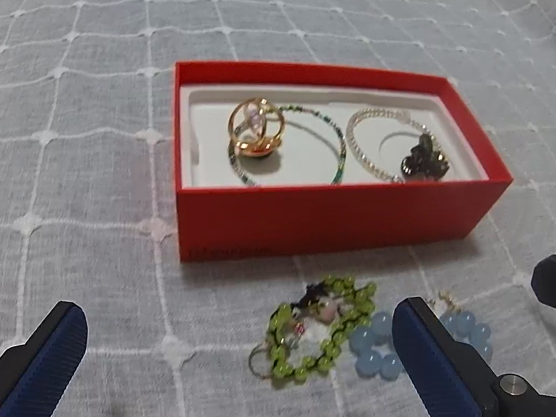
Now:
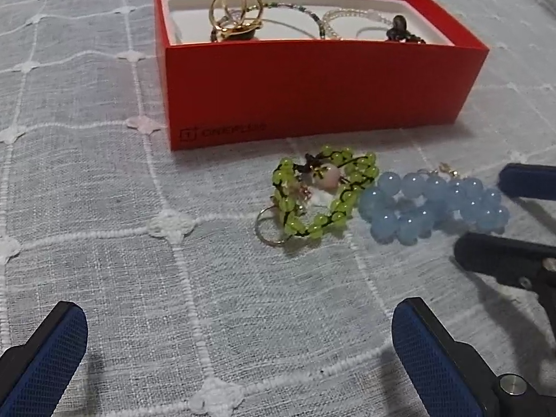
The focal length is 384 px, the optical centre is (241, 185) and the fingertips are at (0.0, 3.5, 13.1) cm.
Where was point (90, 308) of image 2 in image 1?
out of view
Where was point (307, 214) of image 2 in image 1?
[299, 348]
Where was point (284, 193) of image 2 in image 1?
[277, 340]
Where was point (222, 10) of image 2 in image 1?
[242, 119]
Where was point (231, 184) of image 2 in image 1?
[233, 308]
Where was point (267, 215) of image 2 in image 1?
[261, 348]
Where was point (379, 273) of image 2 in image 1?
[354, 408]
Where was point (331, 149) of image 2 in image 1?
[333, 277]
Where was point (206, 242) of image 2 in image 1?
[203, 371]
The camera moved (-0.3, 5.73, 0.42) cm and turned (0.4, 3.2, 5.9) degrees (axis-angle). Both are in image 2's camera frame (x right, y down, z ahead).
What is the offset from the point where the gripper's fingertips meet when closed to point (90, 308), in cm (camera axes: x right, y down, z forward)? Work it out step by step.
In image 1: out of view, so can't triangulate
Depth ≈ 11.1 cm
Right of the camera ≈ -4.8 cm
Down from the camera ≈ 3.9 cm
From the fingertips = (right, down, depth) - fingertips = (-4.8, 3.9, 11.1) - (0.0, 3.5, 13.1) = (-4.8, 0.4, -2.0) cm
Would the fingertips close on that exact spot? maybe
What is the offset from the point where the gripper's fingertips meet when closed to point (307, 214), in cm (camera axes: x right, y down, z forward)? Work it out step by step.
In image 1: (299, 348)
Lens distortion: too large to triangulate
Depth ≈ 15.3 cm
Right of the camera = (x - centre x) * depth / focal length = (307 - 241) * 15.3 / 384 = 2.6 cm
Down from the camera = (y - centre y) * depth / focal length = (214 - 185) * 15.3 / 384 = 1.2 cm
From the fingertips = (right, down, depth) - fingertips = (2.6, 1.2, 15.3) - (0.0, 3.5, 13.1) = (2.6, -2.3, 2.2) cm
Would the fingertips close on that exact spot? no
